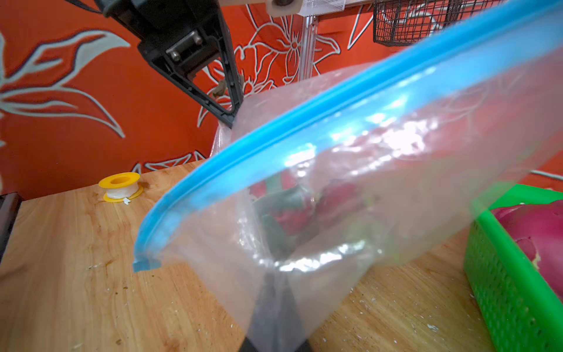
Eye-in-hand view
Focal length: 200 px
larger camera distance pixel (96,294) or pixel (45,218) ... pixel (45,218)
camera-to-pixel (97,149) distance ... 40 cm
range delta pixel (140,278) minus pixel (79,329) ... 5 cm
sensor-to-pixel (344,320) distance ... 19 cm
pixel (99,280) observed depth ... 21 cm
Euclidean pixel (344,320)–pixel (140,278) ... 22 cm
